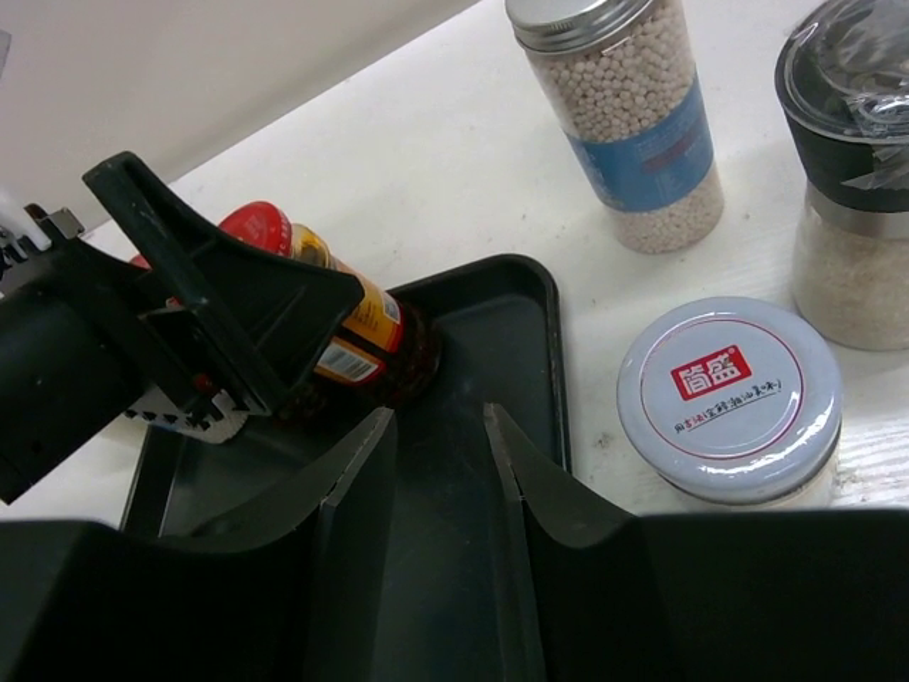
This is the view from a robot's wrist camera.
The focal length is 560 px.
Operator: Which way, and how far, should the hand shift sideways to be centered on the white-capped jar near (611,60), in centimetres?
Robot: Right by 6.2 cm
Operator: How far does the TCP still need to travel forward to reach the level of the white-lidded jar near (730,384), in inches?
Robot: Around 0.6 in
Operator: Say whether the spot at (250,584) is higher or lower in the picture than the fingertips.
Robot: Lower
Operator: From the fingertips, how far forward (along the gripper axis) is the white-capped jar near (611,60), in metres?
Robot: Around 0.126 m
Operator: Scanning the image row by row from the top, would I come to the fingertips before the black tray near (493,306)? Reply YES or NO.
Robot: NO
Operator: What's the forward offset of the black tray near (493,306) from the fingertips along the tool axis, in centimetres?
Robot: Around 15.8 cm
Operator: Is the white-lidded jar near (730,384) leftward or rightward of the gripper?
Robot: Right
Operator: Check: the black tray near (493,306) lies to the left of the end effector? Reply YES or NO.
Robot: NO
